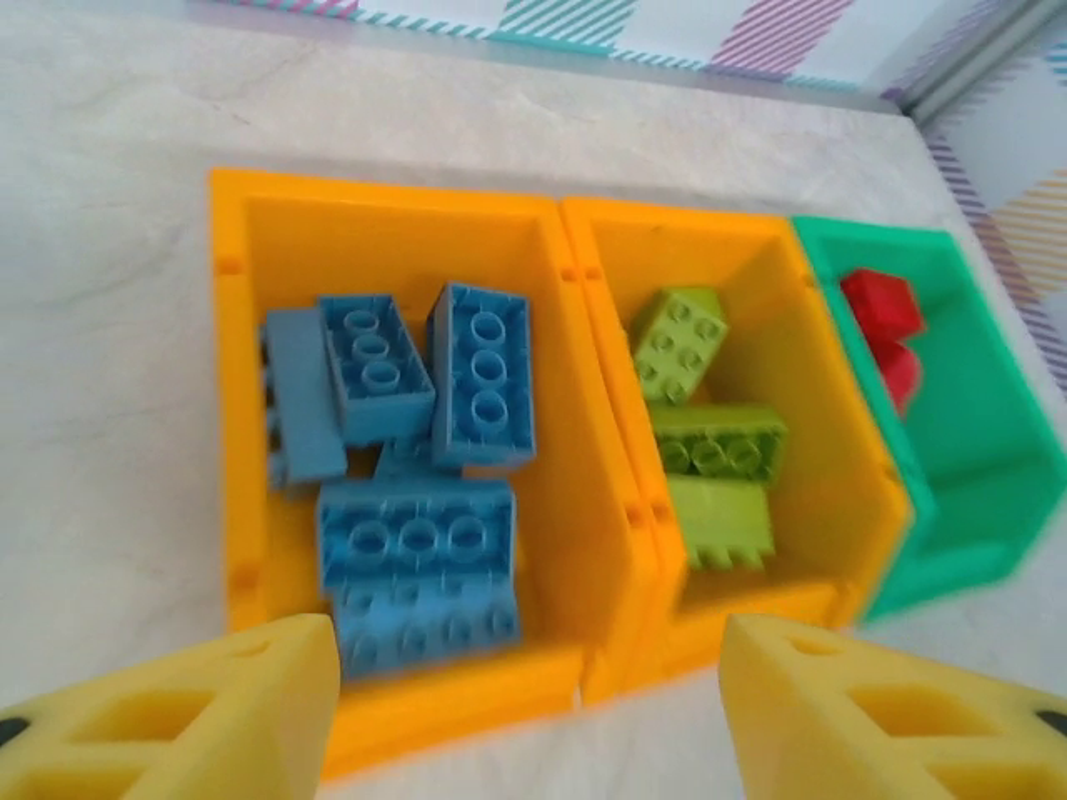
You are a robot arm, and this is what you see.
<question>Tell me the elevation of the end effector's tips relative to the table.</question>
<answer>6.3 inches</answer>
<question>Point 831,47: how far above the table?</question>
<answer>0.7 inches</answer>
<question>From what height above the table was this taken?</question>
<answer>9.9 inches</answer>
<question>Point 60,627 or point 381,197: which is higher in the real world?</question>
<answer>point 381,197</answer>
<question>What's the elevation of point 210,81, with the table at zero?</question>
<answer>0.0 inches</answer>
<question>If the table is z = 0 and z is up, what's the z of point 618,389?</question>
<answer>3.1 inches</answer>
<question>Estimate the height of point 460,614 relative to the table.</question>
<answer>1.0 inches</answer>
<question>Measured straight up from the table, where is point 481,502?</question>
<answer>1.9 inches</answer>
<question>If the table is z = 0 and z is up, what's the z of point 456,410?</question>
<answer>2.0 inches</answer>
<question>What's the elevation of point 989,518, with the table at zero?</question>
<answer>1.5 inches</answer>
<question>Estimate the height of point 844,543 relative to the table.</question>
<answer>2.0 inches</answer>
